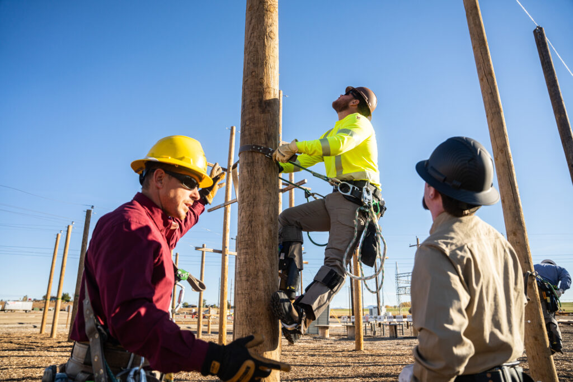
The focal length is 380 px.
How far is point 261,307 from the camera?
99.4 inches

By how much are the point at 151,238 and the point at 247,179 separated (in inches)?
44.0

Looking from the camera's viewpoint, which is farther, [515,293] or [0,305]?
[0,305]

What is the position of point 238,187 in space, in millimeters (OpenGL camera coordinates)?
(-386, 31, -3043)

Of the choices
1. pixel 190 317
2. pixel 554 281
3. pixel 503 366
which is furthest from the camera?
pixel 190 317

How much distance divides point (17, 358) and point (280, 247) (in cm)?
1018

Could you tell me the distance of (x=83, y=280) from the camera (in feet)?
6.44

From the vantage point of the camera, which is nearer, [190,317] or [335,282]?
[335,282]

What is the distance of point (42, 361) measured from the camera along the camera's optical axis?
30.8ft

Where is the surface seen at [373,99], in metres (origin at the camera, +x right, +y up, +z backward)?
(0.87, 0.92, -3.82)

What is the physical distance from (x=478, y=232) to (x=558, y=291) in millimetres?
7147

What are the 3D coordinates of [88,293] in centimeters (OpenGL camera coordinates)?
(-96, -50, -184)

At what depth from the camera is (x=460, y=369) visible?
1569 mm

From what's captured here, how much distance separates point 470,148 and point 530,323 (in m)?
4.38

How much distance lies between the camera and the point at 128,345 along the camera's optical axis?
1.56 meters

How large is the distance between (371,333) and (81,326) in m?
30.6

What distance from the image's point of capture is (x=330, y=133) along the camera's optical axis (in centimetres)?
359

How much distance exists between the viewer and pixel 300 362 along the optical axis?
942cm

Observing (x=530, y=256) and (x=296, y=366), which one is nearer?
(x=530, y=256)

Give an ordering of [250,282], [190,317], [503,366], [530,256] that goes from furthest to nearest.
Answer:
1. [190,317]
2. [530,256]
3. [250,282]
4. [503,366]

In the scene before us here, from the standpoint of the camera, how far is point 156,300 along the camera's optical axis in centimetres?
186

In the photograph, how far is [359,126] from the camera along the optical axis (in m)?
3.31

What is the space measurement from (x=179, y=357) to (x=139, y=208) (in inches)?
33.0
